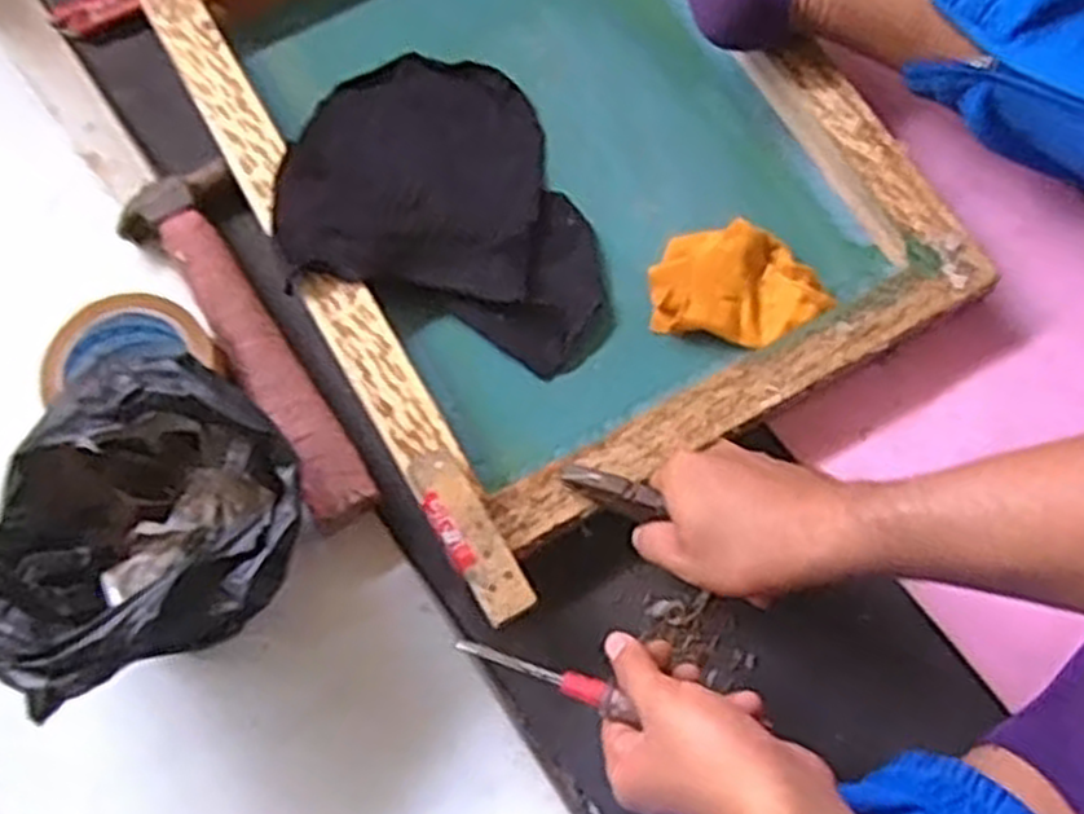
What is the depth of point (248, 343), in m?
0.633
